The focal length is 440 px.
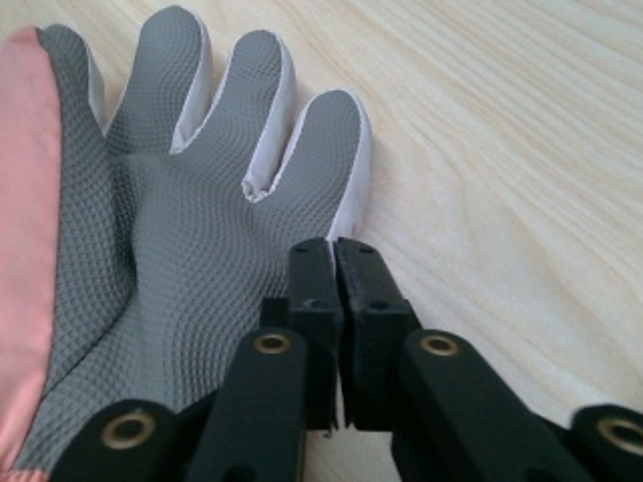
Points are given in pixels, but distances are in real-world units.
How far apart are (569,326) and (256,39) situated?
135mm

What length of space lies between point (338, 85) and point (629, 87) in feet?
0.377

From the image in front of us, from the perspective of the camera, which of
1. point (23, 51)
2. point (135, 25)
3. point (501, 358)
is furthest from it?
point (135, 25)

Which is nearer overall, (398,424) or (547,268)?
(398,424)

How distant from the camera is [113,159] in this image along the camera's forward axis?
3.94 inches

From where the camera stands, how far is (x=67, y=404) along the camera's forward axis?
0.070 meters

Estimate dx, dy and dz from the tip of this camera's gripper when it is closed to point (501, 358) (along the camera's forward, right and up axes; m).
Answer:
(0.017, 0.052, -0.027)

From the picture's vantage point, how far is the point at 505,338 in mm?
133

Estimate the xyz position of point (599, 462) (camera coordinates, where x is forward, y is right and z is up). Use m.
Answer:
(0.053, 0.032, -0.026)

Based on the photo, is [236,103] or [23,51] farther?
[236,103]

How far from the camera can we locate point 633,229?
5.99 inches

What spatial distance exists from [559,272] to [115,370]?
132mm

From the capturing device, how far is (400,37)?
19.0 centimetres

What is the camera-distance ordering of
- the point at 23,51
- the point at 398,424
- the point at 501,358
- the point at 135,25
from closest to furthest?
the point at 398,424, the point at 23,51, the point at 501,358, the point at 135,25

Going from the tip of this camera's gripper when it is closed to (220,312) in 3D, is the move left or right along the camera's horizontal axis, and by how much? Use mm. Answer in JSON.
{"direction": "left", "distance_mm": 19}

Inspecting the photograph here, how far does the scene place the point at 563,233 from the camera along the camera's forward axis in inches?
5.91

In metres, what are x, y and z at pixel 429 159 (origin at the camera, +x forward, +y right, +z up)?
(0.161, 0.038, 0.029)

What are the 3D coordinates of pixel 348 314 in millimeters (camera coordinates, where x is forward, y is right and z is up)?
(81, 5, -13)

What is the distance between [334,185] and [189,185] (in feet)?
0.113

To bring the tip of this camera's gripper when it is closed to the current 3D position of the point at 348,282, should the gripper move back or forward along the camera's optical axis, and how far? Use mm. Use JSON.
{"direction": "back", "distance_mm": 26}

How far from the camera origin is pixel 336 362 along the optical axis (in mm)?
78

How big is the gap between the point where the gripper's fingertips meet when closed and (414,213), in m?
0.052

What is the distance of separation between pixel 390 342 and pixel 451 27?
168 millimetres

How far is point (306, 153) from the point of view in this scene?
115 mm

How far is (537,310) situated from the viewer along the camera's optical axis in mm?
138
